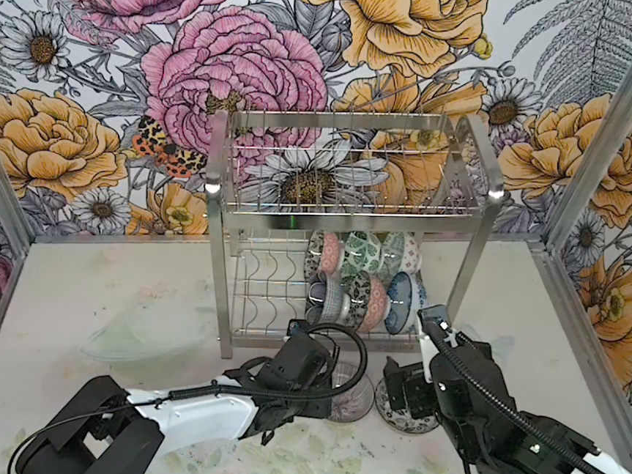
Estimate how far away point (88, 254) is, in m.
1.21
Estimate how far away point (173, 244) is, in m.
1.24
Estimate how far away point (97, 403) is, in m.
0.51
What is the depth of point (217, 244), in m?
0.82
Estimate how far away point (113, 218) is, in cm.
122.2
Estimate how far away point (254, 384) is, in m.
0.70
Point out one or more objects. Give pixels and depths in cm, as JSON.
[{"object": "green leaf pattern bowl", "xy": [360, 247], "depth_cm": 112.8}]
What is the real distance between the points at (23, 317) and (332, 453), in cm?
64.0
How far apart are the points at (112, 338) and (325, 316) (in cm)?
41.3
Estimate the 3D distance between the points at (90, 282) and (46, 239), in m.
0.20
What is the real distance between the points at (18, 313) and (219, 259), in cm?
49.3
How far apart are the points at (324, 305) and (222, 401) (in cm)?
38.9
